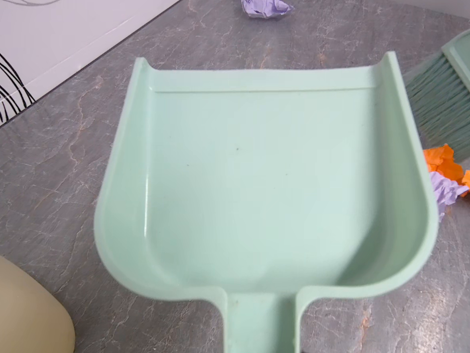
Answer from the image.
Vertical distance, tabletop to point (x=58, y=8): 69 mm
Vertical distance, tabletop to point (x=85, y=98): 0 mm
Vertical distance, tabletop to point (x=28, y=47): 45 mm
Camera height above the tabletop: 282 mm
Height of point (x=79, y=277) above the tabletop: 0 mm
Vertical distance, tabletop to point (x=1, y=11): 94 mm
